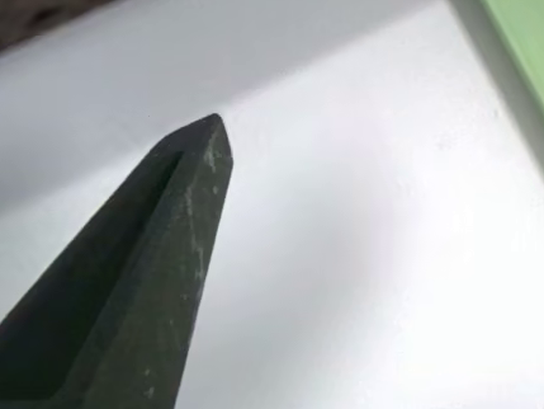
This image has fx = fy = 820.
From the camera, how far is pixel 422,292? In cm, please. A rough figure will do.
26 cm
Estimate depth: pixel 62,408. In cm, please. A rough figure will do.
8 cm
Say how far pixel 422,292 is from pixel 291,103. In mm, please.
75 mm
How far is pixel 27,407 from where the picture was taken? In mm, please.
80 mm
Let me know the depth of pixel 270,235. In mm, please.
267 mm
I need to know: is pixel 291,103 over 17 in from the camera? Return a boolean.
False
